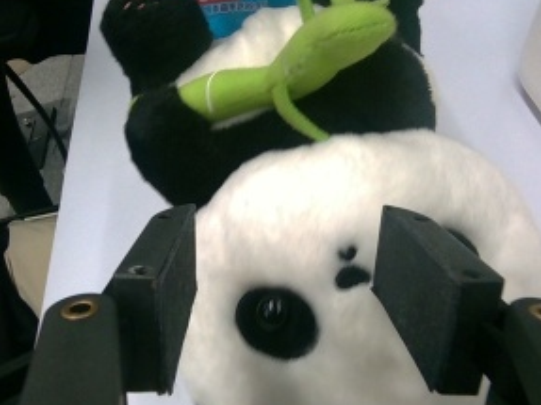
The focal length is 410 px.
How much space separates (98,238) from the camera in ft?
0.85

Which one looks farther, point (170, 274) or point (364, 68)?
point (364, 68)

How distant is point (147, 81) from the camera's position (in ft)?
0.62

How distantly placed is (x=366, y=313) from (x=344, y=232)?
0.03 metres

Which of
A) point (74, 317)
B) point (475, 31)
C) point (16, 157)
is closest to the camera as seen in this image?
point (74, 317)

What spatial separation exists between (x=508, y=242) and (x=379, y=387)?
2.16 inches

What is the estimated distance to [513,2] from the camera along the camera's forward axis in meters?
0.35

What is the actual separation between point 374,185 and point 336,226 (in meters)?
0.02

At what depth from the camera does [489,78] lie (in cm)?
30.3

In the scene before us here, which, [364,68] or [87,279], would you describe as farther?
[87,279]

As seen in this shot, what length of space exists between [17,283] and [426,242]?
383mm

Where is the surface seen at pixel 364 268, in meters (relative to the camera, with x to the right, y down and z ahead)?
(0.027, 0.019, 0.121)

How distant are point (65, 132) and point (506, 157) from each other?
4.571 ft

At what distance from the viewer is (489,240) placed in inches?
3.97

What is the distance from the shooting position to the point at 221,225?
13.2 centimetres

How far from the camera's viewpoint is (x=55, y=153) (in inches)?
50.64

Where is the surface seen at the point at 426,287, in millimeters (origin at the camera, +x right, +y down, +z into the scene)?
(28, 15, 75)

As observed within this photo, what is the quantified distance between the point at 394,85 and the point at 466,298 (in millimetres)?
101

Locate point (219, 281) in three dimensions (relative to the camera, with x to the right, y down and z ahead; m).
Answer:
(-0.017, 0.026, 0.131)

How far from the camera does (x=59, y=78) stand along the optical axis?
5.114 ft

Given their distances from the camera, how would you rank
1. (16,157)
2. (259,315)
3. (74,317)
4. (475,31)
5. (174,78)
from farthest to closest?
(16,157) > (475,31) > (174,78) > (259,315) > (74,317)

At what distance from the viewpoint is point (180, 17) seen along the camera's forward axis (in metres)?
0.18

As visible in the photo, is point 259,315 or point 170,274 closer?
point 170,274
